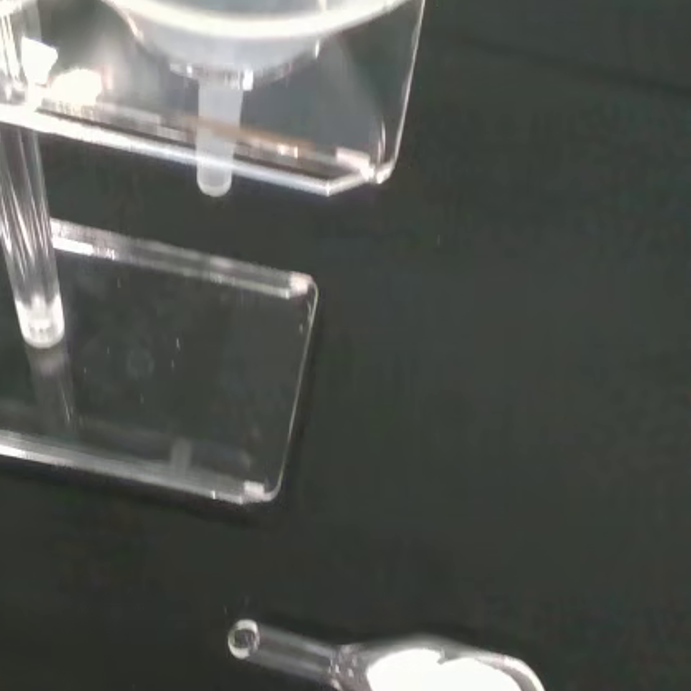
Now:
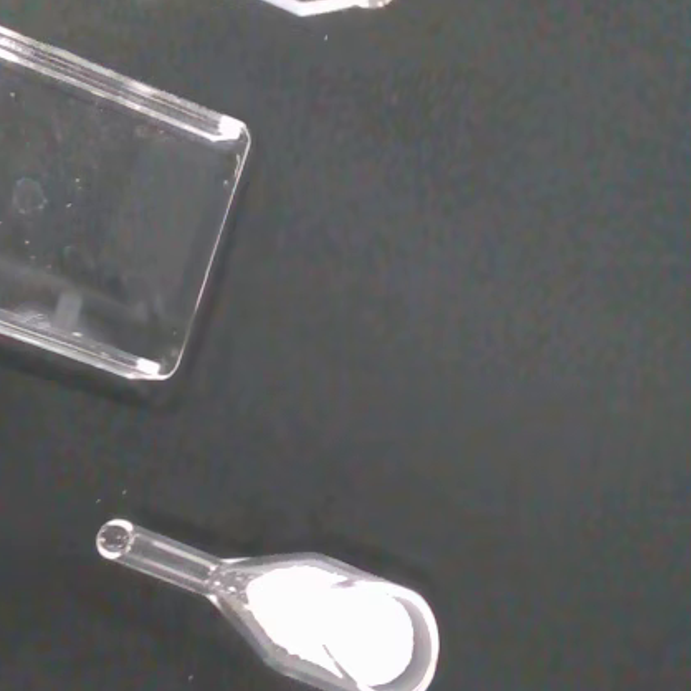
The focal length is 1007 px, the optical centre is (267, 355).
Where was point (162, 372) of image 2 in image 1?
[267, 495]
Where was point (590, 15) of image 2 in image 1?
[602, 142]
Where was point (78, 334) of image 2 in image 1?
[191, 472]
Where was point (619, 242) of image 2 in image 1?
[662, 330]
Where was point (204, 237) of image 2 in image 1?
[288, 375]
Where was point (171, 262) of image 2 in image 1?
[262, 399]
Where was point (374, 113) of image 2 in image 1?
[421, 252]
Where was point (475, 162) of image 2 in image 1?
[517, 280]
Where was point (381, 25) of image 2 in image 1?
[416, 181]
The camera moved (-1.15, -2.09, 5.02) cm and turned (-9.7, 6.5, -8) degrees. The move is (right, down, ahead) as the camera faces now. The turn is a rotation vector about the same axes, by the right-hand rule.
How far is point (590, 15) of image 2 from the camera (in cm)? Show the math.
In image 1: (602, 142)
Lens distortion: small
Without the rotation = (602, 142) rotated by (9.7, -6.5, 8) degrees = (530, 9)
Parallax in x = 530 - 590 = -60 px
Pixels from centre = 530 - 267 = 263 px
Depth = (focal length * move right - pixels from centre * move ahead) / parallax = (1007 * (-1.15) - 263 * 5.02) / (-60) = (-1158.05 - 1320.26) / (-60) = -2478.31 / (-60) = 41.3 cm
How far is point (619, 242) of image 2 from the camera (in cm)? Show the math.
In image 1: (662, 330)
Lens distortion: small
Without the rotation = (662, 330) rotated by (9.7, -6.5, 8) degrees = (551, 208)
Parallax in x = 551 - 619 = -68 px
Pixels from centre = 551 - 267 = 284 px
Depth = (focal length * move right - pixels from centre * move ahead) / parallax = (1007 * (-1.15) - 284 * 5.02) / (-68) = (-1158.05 - 1425.68) / (-68) = -2583.73 / (-68) = 38.0 cm
